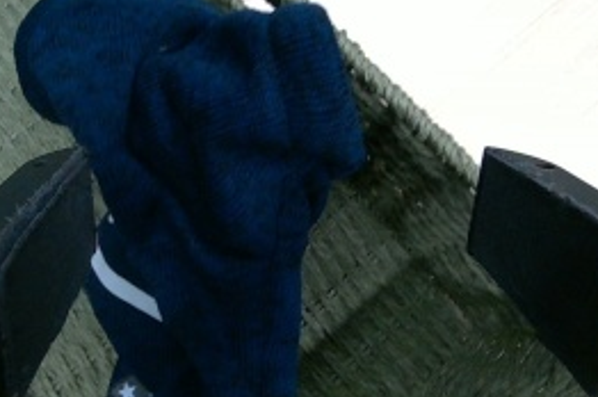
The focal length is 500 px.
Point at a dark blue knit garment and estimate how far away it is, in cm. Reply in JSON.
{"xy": [201, 99], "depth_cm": 14.2}
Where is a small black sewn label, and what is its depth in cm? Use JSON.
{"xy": [131, 393], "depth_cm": 22.1}
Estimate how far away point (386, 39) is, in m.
0.299
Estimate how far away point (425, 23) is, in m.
0.302
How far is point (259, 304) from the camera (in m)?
0.153
